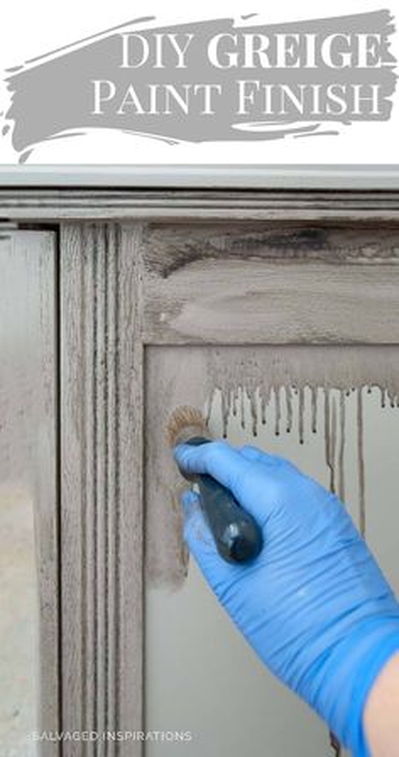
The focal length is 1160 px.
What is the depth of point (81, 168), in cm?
85.3
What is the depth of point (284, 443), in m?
0.922
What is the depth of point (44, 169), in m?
0.848
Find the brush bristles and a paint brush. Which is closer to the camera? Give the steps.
Brush bristles: at (186, 424), depth: about 91.1 cm
Paint brush: at (215, 495), depth: about 80.2 cm
Compare the depths: 80.2 < 91.1
Closer: paint brush
